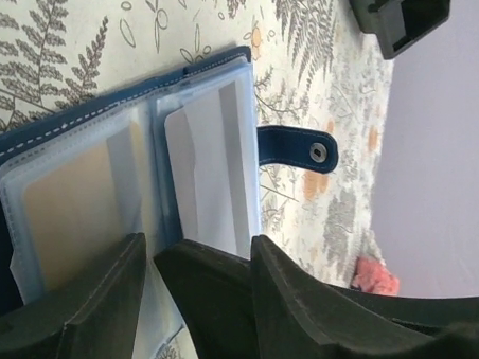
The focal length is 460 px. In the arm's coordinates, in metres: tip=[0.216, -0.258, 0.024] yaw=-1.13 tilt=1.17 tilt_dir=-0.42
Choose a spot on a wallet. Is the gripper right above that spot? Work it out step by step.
Wallet: pixel (138, 163)
Spot straight below the gripper: (138, 232)
Error right in the image ≈ -0.006 m
Error up in the image ≈ 0.026 m
Image right, in the arm's axes = (cos(yaw), sin(yaw)) = (cos(-1.13), sin(-1.13)) = (0.427, -0.904)
Image up, in the arm's axes = (-sin(yaw), cos(yaw)) = (0.904, 0.427)
Move = error right · image right + error up · image up = -0.006 · (0.427, -0.904) + 0.026 · (0.904, 0.427) = (0.021, 0.017) m
Target = tip + move = (0.216, -0.258) + (0.021, 0.017) = (0.237, -0.241) m
Distance to move = √(0.021² + 0.017²) = 0.027 m
Lined up (within 0.02 m)? 0.027 ≥ 0.02, so no
